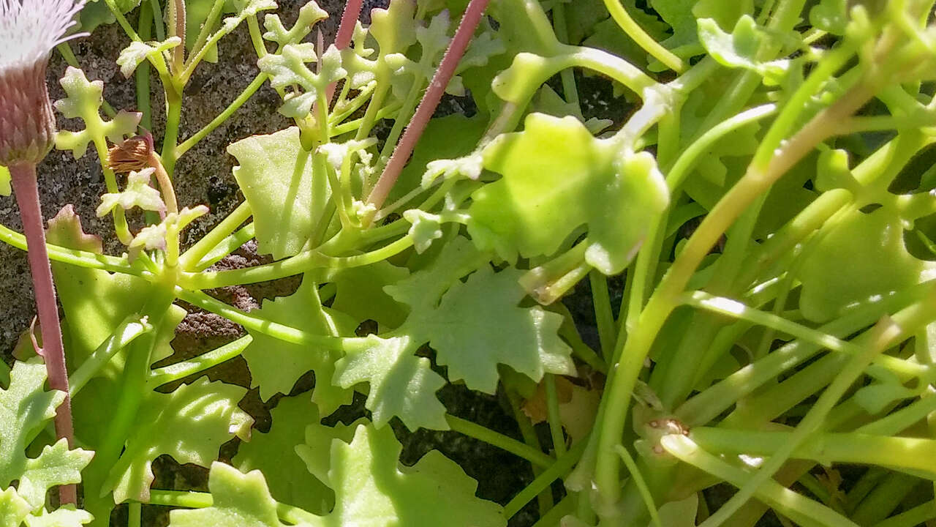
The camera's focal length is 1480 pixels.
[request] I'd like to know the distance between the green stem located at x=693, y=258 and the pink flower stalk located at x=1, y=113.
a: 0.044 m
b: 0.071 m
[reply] b
